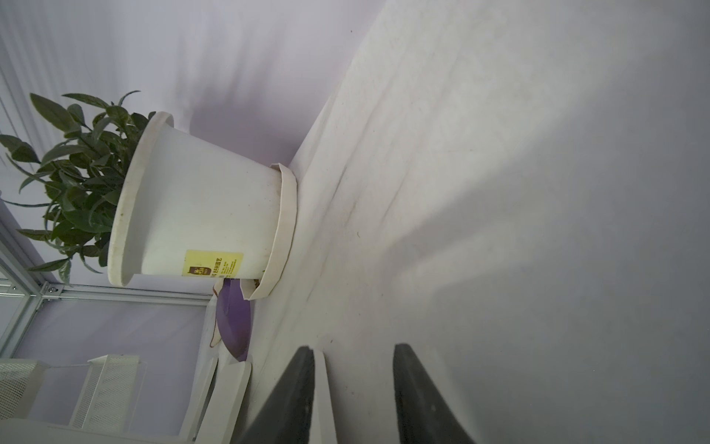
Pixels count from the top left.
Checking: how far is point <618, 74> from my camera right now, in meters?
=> The camera is 0.073 m from point <618, 74>.
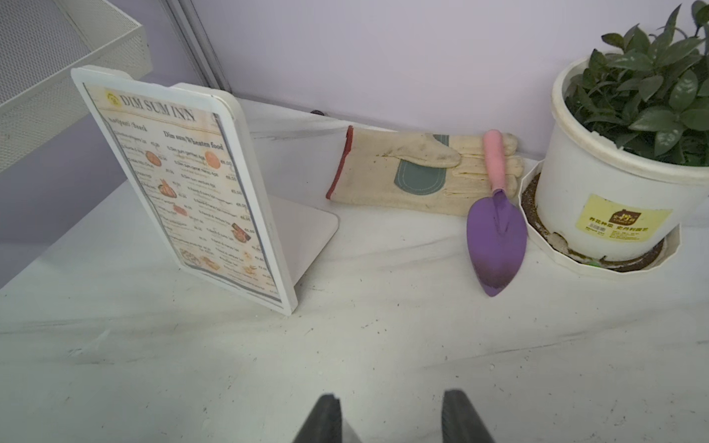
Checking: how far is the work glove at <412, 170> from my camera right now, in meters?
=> The camera is 0.452 m from the work glove at <412, 170>.
